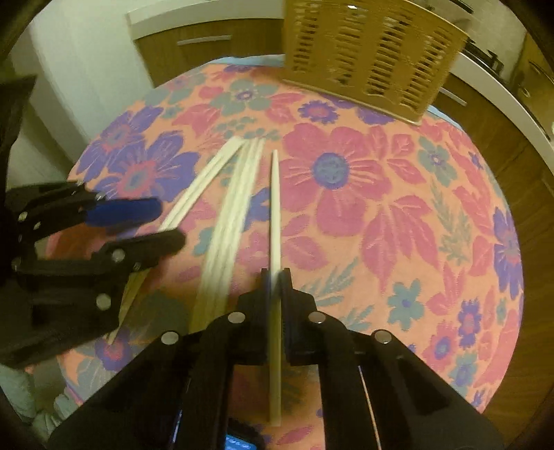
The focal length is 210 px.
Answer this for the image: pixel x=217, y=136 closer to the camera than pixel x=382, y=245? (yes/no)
no
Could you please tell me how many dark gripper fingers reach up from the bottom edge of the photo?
Two fingers
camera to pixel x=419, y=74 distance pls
approximately 0.140 meters
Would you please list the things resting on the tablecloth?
A tan basket and some thin, pale sticks
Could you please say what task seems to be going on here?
The robot seems to be picking up thin, pale sticks from the table.
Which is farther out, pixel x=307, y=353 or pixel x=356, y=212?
pixel x=356, y=212
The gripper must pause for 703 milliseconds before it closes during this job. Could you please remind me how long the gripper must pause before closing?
The gripper must pause for 703 milliseconds before closing.
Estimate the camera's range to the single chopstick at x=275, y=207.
approximately 0.147 meters
